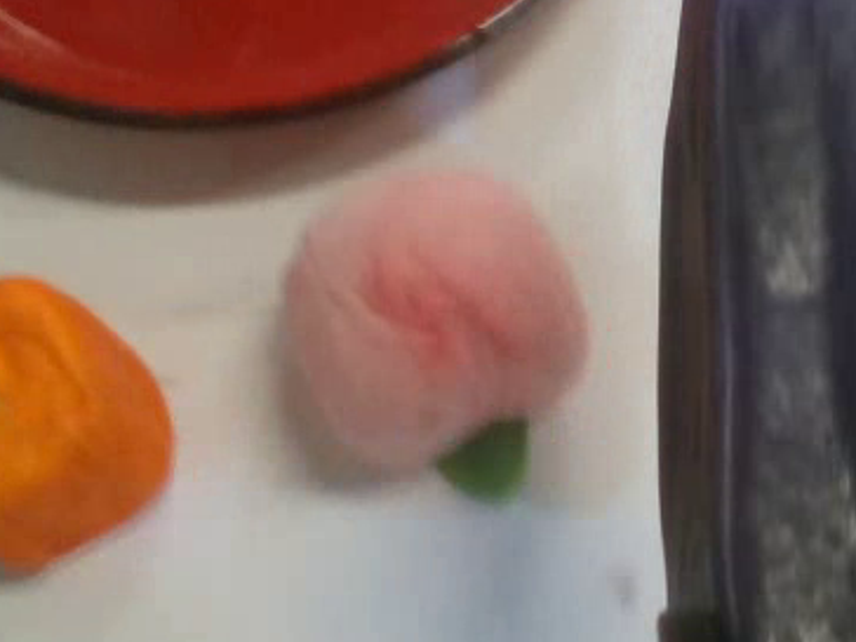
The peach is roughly 2.6 inches across.
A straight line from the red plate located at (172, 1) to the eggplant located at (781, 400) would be 10.5 inches long.
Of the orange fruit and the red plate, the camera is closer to the orange fruit.
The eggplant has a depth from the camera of 7.2 inches.
